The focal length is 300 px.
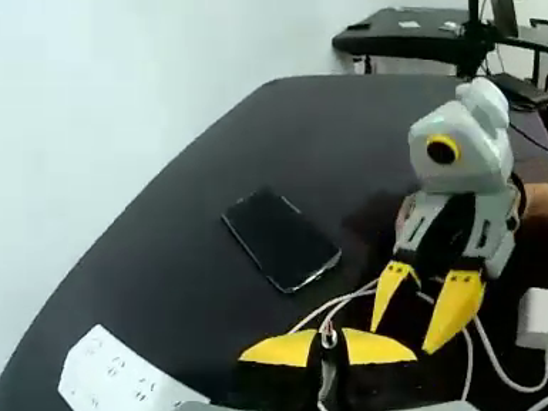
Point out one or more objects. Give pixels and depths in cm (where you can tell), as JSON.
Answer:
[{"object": "small white boxy charger", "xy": [541, 319], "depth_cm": 14.9}, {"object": "round matte black desk", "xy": [191, 239], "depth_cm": 38.8}, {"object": "thin white rubbery cable", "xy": [494, 364]}, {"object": "flat glossy black rectangular phone", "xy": [279, 239], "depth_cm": 34.4}, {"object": "flat white plastic power strip", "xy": [120, 377], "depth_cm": 22.2}]

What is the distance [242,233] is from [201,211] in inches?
3.67

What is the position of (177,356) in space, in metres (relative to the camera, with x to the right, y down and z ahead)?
(-0.102, 0.148, 0.264)

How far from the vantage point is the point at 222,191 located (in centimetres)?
45.0

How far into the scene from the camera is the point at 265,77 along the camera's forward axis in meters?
0.797

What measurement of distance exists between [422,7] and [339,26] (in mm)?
1104

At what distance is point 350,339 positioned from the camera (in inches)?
3.82

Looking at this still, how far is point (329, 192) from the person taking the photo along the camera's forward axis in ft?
1.256

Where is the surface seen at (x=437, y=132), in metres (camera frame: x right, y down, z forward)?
(0.112, -0.051, 0.182)

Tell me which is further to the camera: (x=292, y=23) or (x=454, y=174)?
(x=292, y=23)

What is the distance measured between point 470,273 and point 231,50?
696 mm

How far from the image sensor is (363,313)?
248 millimetres

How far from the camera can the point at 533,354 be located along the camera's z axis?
156 mm

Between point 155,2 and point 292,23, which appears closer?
point 155,2

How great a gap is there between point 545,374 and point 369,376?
0.211 meters

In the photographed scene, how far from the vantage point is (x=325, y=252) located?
12.25 inches

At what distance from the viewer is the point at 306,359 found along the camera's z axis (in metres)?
0.088

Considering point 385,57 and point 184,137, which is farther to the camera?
point 385,57
